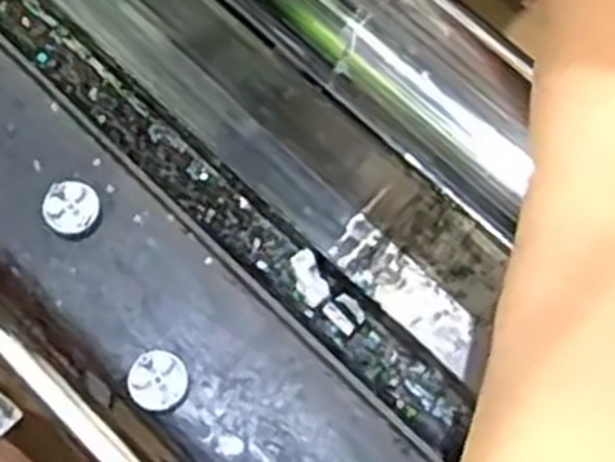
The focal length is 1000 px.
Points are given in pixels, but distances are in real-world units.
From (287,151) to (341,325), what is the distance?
99mm

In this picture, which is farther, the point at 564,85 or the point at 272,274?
the point at 272,274

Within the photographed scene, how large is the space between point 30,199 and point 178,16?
13.4cm

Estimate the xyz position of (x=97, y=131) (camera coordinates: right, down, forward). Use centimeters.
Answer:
(-11.9, -5.6, 56.1)

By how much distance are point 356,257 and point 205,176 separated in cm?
9.7

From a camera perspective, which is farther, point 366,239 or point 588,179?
point 366,239

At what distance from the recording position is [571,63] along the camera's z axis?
0.337 meters

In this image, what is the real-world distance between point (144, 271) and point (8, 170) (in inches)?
3.82

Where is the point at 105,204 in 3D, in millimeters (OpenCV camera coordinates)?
(-111, -15, 544)

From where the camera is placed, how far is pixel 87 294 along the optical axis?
1.737 ft

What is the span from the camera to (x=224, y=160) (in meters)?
0.552

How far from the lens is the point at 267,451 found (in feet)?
1.658

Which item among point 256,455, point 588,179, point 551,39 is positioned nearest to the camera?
point 588,179

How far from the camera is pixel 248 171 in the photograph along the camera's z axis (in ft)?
1.800

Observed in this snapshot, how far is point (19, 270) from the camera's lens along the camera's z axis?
530 mm

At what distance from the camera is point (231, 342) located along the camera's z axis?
1.714 ft

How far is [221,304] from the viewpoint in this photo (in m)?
0.531

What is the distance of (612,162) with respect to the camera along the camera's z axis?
30.8 cm

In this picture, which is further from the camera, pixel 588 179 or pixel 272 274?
pixel 272 274

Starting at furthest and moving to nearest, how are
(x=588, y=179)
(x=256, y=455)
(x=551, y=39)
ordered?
(x=256, y=455) → (x=551, y=39) → (x=588, y=179)

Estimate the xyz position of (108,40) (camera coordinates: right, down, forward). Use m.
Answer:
(-0.115, -0.110, 0.572)

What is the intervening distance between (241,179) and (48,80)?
0.423ft
